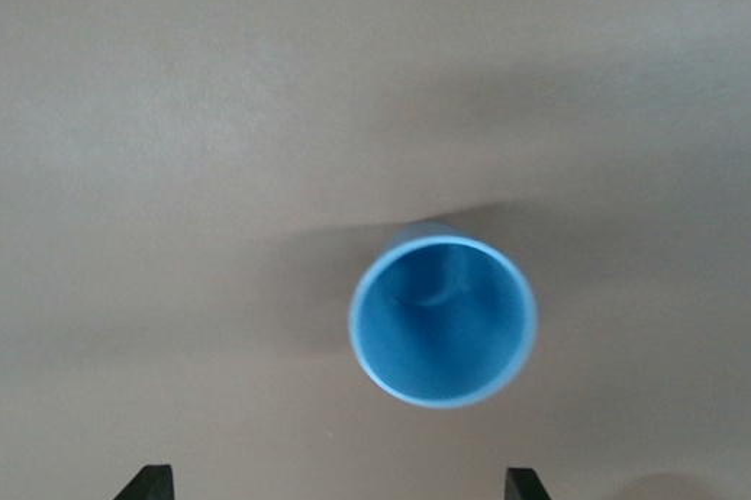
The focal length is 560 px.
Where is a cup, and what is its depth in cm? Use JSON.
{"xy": [442, 307], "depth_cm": 34.7}
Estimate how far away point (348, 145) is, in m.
0.326
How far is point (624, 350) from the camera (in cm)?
36.4
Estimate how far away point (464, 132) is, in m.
0.324
